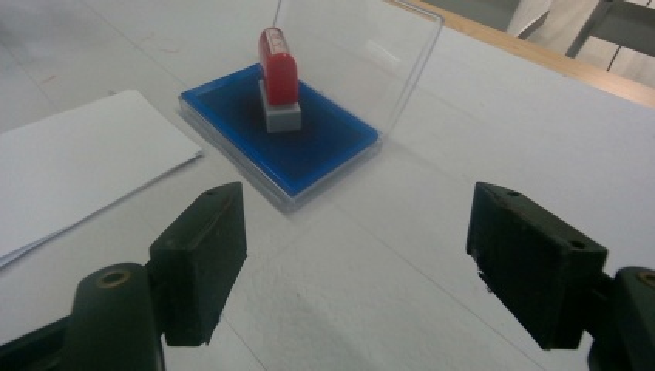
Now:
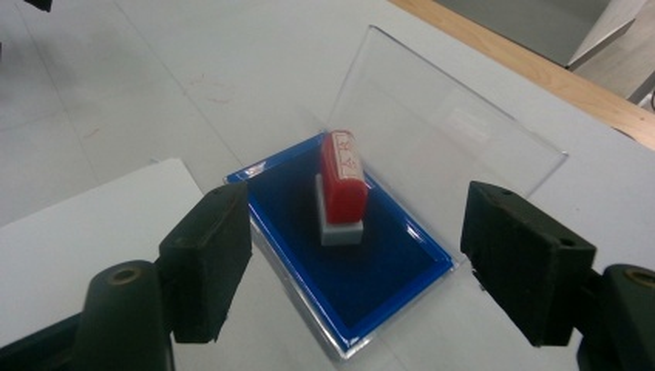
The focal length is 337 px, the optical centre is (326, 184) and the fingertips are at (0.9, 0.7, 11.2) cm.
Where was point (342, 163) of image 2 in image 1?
[274, 45]
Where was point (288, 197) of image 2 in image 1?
[236, 104]
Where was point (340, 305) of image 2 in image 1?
[286, 168]
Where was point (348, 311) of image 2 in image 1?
[293, 171]
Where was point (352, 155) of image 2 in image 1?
[282, 40]
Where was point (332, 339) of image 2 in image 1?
[282, 190]
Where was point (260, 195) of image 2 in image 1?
[211, 104]
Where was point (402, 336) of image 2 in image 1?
[342, 193]
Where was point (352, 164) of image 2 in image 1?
[283, 45]
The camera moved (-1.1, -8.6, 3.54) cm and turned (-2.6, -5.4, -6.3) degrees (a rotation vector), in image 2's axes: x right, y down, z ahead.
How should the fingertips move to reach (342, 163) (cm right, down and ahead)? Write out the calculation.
Same point in image 1: (274, 45)
Lens distortion: small
Corrected for the turn = (274, 45) rotated by (2.6, 5.4, 6.3) degrees = (322, 25)
Disparity in y = 25 - 163 = -138 px
Pixels from centre = 25 - 184 = -159 px
Depth = (focal length * move down - pixels from centre * move ahead) / disparity = (337 * (-8.6) - (-159) * 3.54) / (-138) = (-2898.2 - (-562.86)) / (-138) = -2335.34 / (-138) = 16.9 cm
Right of the camera = (x - centre x) * depth / focal length = (342 - 326) * 16.9 / 337 = 0.8 cm
Down from the camera = (y - centre y) * depth / focal length = (163 - 184) * 16.9 / 337 = -1.1 cm
Offset = (right, down, depth) - fingertips = (0.8, -1.1, 16.9) - (0.9, 0.7, 11.2) = (-0.1, -1.8, 5.7) cm
Between the fingers? no
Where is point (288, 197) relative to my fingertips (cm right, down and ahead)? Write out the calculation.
Same point in image 1: (236, 104)
Lens distortion: small
Corrected for the turn = (236, 104) rotated by (2.6, 5.4, 6.3) degrees = (278, 82)
Disparity in y = 82 - 197 = -115 px
Pixels from centre = 82 - 184 = -102 px
Depth = (focal length * move down - pixels from centre * move ahead) / disparity = (337 * (-8.6) - (-102) * 3.54) / (-115) = (-2898.2 - (-361.08)) / (-115) = -2537.12 / (-115) = 22.1 cm
Right of the camera = (x - centre x) * depth / focal length = (288 - 326) * 22.1 / 337 = -2.5 cm
Down from the camera = (y - centre y) * depth / focal length = (197 - 184) * 22.1 / 337 = 0.9 cm
Offset = (right, down, depth) - fingertips = (-2.5, 0.9, 22.1) - (0.9, 0.7, 11.2) = (-3.4, 0.2, 10.9) cm
Between the fingers? no
